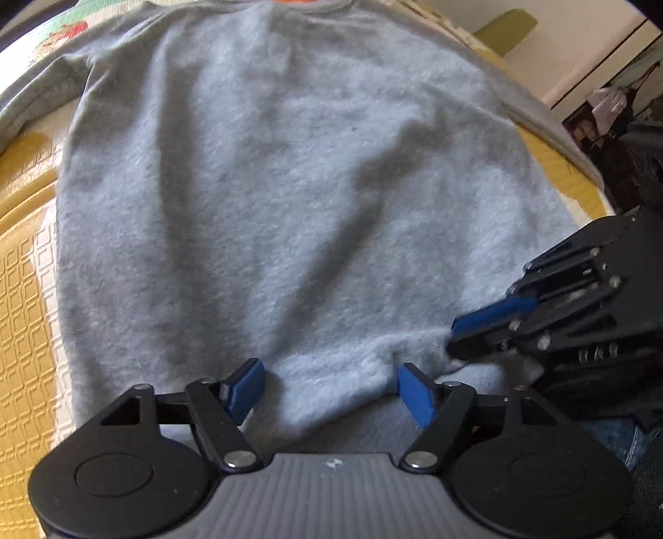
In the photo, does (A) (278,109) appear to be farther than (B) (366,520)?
Yes

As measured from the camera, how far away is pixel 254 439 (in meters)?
0.135

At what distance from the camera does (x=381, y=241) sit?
0.196 meters

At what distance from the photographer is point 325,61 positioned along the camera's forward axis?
0.243 metres

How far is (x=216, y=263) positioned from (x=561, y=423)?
0.172 metres

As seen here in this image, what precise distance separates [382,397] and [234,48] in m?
0.315

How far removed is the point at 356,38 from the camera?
0.276 meters

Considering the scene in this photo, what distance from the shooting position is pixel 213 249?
165 millimetres

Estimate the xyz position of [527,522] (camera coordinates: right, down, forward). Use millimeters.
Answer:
(33, 40, 34)

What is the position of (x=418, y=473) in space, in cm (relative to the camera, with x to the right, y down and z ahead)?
(1.8, 3.8, 5.5)

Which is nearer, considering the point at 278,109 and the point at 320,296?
the point at 320,296

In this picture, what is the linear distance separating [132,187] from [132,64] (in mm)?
142

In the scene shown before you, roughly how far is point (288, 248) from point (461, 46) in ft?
1.643

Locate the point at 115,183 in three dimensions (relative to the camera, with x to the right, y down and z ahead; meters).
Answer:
(-0.134, -0.065, 0.147)

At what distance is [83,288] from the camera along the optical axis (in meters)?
0.129

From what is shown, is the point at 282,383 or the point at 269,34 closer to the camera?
the point at 282,383

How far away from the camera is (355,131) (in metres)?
0.218

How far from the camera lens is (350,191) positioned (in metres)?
0.201

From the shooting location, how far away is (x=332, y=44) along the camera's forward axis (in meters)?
0.259

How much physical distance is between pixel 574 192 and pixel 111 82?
56.4 cm

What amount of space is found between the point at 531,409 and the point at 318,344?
11.4cm

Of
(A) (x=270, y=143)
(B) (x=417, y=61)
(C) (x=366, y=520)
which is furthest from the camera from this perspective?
(B) (x=417, y=61)

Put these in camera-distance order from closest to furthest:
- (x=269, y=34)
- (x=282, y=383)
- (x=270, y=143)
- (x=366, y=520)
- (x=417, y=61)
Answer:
(x=366, y=520), (x=282, y=383), (x=270, y=143), (x=269, y=34), (x=417, y=61)
